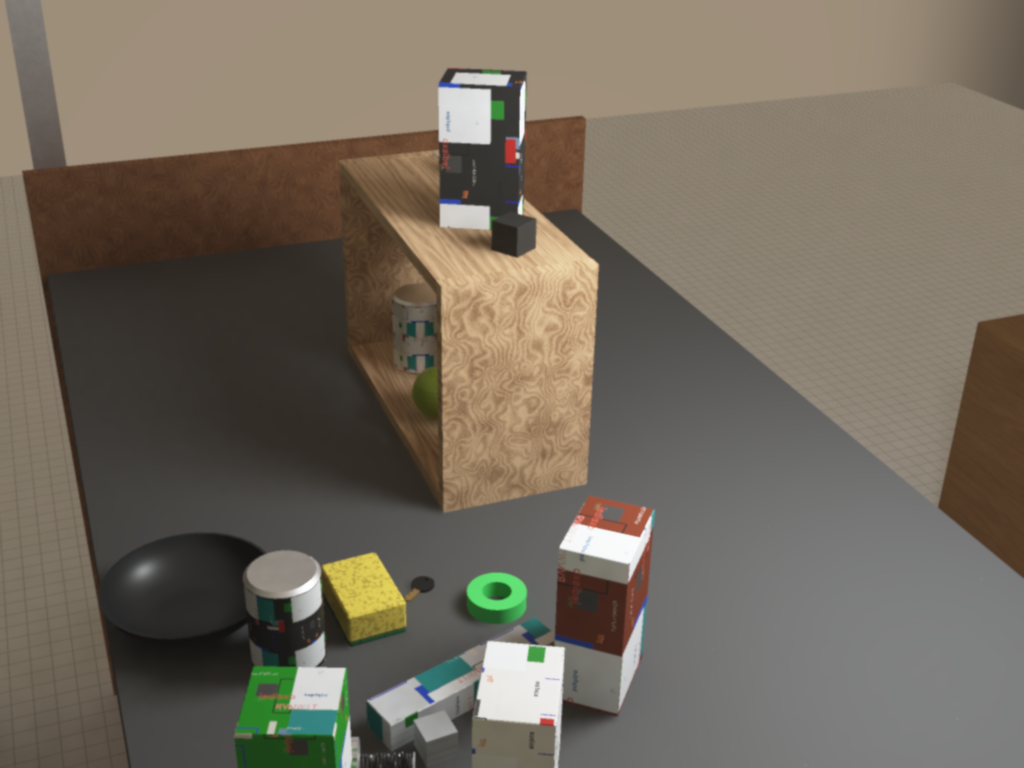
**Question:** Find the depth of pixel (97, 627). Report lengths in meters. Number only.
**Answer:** 2.69

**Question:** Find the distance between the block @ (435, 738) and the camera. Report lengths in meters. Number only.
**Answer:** 1.12

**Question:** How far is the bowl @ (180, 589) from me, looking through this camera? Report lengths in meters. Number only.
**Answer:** 1.35

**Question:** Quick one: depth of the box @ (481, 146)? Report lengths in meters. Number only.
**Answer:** 1.45

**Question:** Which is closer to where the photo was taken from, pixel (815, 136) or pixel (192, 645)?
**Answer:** pixel (192, 645)

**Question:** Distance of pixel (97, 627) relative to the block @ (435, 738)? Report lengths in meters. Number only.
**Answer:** 1.78

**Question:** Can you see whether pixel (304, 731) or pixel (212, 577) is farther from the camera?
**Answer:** pixel (212, 577)

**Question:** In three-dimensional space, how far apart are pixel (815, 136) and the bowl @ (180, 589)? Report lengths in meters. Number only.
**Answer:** 5.05

